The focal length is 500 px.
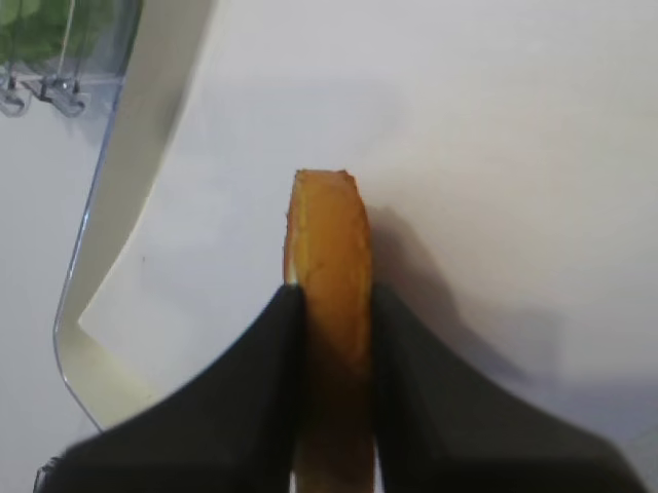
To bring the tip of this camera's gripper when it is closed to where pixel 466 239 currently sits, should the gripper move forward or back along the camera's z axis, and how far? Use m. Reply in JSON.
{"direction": "forward", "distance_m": 0.044}

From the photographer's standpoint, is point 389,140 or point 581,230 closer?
point 581,230

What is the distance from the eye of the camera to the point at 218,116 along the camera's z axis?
8.39 inches

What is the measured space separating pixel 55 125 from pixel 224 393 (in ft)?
0.872

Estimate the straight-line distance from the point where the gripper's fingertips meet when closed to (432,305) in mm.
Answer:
65

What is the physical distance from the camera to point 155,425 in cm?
6.2

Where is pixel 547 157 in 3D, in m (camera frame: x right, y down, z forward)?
(0.063, -0.019, 0.148)

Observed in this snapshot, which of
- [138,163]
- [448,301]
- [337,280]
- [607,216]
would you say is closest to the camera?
[337,280]

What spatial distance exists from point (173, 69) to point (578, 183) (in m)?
0.163

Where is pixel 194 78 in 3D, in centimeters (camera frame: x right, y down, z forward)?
(-5.8, -6.2, 21.7)

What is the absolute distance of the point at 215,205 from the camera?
22.3cm

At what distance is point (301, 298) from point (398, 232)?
75 mm

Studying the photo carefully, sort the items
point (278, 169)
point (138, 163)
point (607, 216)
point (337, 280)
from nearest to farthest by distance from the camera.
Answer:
point (337, 280) < point (607, 216) < point (278, 169) < point (138, 163)

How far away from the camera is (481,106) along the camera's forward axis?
15.5 cm

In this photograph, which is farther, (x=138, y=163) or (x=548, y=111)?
(x=138, y=163)

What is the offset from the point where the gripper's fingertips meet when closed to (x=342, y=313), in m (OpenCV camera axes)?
(0.002, -0.008, -0.010)

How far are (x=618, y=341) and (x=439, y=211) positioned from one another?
6.4 cm

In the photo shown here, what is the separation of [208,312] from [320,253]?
0.139 m

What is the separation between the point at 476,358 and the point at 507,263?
1.40 inches

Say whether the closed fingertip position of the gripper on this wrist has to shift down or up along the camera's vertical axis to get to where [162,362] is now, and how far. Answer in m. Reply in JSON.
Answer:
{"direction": "down", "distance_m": 0.044}

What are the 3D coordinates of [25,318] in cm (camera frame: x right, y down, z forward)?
(-20.2, 6.3, 33.7)

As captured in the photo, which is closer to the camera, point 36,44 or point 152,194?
point 36,44

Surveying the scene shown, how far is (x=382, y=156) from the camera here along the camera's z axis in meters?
0.176

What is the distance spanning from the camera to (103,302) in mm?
268

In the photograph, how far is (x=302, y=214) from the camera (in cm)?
11.9

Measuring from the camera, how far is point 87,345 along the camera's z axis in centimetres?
27.8

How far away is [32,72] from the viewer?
0.182 metres
